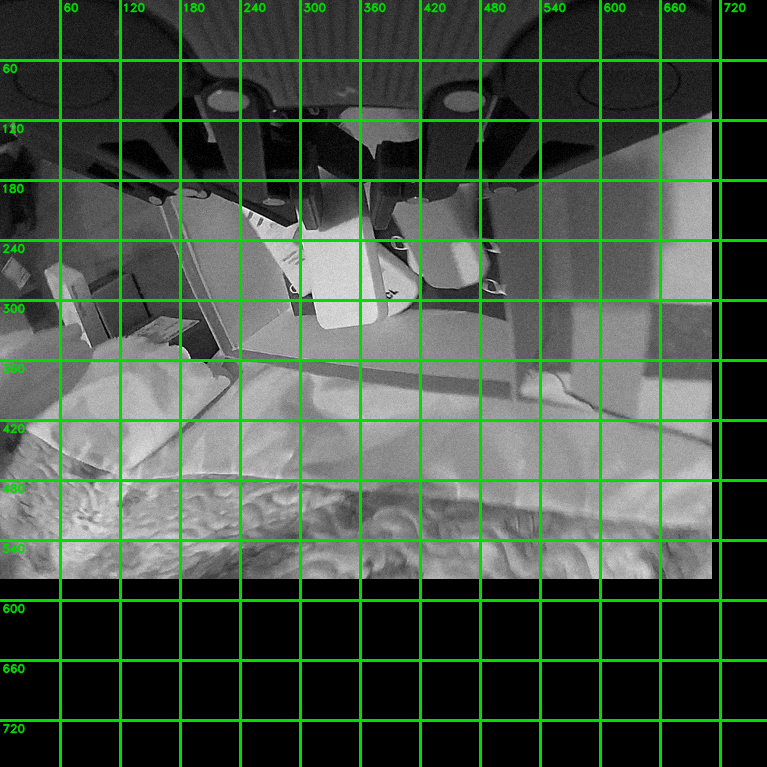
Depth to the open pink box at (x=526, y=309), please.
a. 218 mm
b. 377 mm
a

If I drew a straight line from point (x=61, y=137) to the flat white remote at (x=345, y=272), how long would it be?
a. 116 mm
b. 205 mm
a

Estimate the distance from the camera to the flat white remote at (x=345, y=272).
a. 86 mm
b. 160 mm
b

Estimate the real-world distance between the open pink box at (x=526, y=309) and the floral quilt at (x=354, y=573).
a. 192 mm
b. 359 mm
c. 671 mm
a

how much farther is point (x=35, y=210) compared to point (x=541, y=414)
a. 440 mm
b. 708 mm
b

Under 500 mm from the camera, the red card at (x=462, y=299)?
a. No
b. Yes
b

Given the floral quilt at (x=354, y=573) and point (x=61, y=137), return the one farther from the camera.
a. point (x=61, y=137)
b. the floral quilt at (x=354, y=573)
b

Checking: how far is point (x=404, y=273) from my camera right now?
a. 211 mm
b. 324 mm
b

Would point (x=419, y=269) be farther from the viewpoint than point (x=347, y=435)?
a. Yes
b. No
b

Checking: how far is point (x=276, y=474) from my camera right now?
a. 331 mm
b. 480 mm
a

